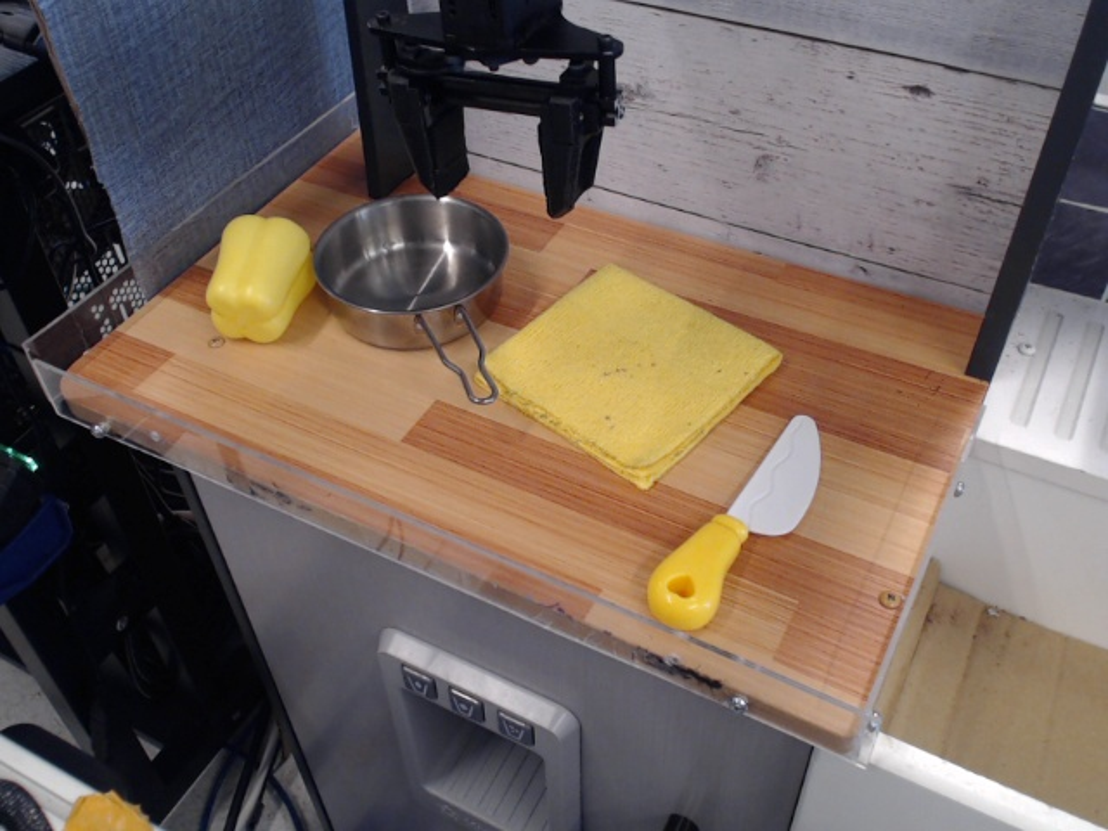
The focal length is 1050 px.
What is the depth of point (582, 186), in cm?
42.0
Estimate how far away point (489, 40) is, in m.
0.375
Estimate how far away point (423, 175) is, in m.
0.425
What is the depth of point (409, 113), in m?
0.407
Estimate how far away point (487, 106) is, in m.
0.401
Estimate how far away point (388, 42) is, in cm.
40.5
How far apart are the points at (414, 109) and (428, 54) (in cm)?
2.2
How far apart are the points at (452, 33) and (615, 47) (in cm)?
6.0
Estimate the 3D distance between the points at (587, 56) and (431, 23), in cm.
7.0
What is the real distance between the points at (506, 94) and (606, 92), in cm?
4.0
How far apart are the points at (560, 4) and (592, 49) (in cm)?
4.6
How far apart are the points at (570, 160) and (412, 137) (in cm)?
6.8
